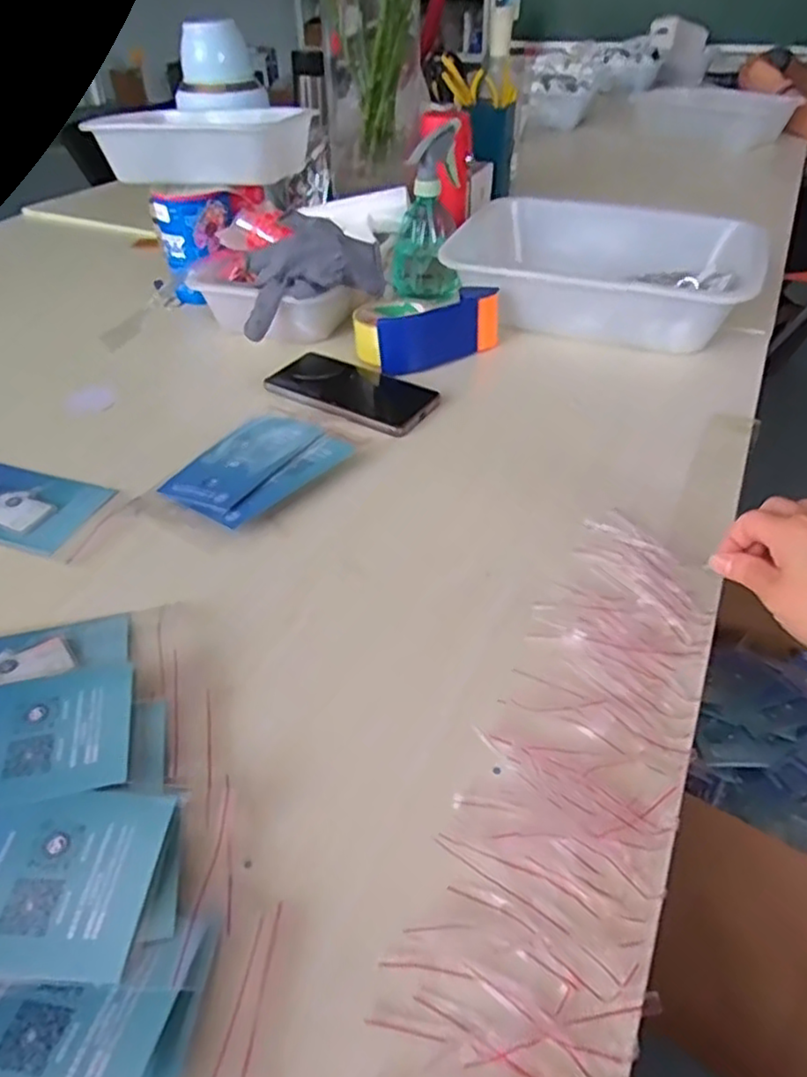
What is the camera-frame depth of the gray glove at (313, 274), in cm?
73.2
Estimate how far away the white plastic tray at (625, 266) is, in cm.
78.2
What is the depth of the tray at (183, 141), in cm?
83.4
